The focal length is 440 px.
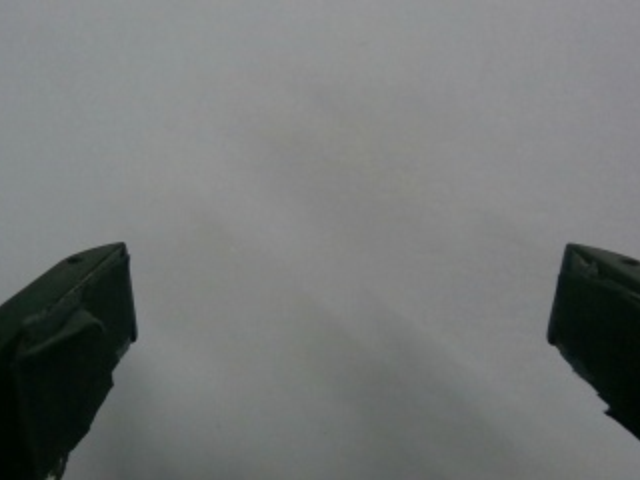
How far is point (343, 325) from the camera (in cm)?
14.4

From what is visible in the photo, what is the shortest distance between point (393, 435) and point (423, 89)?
0.437 feet

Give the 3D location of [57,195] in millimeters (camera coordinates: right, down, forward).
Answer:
(-100, -17, 159)

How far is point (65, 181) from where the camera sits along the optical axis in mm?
161

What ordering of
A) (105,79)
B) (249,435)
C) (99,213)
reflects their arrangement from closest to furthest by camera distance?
(249,435)
(99,213)
(105,79)

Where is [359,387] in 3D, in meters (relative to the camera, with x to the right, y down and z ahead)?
(0.012, 0.046, 0.137)

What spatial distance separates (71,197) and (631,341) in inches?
6.75

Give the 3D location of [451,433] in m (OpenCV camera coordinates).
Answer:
(0.039, 0.058, 0.133)

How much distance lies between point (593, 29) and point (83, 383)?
0.776 feet

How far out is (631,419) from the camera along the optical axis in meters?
0.07

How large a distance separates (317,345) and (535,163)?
0.355ft

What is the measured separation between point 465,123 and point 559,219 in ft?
0.17

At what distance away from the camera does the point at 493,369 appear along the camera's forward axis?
14.0 centimetres

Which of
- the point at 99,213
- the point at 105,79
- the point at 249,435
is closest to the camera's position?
the point at 249,435

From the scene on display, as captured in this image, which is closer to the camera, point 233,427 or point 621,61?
point 233,427

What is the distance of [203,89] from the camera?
18.0cm

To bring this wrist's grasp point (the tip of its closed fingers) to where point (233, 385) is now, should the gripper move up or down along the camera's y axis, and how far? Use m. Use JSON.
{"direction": "down", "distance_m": 0.039}

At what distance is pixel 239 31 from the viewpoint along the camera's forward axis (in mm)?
193

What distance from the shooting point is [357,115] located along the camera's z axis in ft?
0.58

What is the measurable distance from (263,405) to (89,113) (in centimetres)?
13.5

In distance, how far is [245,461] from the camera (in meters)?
0.13

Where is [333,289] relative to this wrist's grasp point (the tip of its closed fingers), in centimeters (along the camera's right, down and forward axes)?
(0.1, 1.0, 3.6)

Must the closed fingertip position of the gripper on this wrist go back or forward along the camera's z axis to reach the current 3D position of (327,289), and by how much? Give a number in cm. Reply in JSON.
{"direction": "forward", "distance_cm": 3.6}

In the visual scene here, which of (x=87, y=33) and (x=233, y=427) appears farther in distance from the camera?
(x=87, y=33)

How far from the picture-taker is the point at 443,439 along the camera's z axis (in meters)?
0.13

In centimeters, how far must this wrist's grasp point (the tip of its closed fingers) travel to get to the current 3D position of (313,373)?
4.4
